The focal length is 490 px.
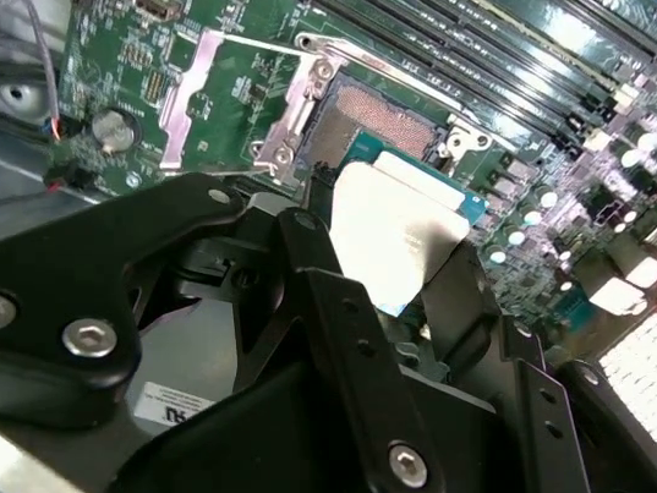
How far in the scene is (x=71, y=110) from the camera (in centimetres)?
24.1

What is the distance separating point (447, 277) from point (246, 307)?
0.068 metres

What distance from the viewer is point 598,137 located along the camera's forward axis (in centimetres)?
21.0

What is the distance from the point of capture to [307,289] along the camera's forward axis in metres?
0.087

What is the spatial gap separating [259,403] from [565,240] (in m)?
0.238

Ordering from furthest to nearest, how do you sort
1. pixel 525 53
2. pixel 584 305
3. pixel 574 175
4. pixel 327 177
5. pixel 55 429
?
pixel 584 305
pixel 574 175
pixel 525 53
pixel 327 177
pixel 55 429

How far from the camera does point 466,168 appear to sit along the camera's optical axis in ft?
0.792

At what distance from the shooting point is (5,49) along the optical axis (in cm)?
24.4

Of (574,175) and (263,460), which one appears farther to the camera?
(574,175)

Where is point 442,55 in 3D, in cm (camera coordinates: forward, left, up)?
(21.2, -5.0, 8.3)

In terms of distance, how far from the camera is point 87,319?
0.214ft

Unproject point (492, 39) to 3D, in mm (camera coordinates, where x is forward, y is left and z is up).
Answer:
(207, -70, 89)

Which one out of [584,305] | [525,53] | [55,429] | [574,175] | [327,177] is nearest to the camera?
[55,429]

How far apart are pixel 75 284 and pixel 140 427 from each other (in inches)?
0.87

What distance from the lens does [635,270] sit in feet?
0.773

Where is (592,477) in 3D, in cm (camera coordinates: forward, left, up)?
(9.5, -5.5, -4.8)

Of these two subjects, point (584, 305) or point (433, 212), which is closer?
point (433, 212)

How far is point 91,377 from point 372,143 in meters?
0.110

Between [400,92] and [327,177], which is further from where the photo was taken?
[400,92]

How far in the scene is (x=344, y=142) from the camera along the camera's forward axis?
0.236 meters

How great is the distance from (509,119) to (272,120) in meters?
0.113

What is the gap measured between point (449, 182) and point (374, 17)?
9.4cm

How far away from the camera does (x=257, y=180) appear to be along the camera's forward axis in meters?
0.253
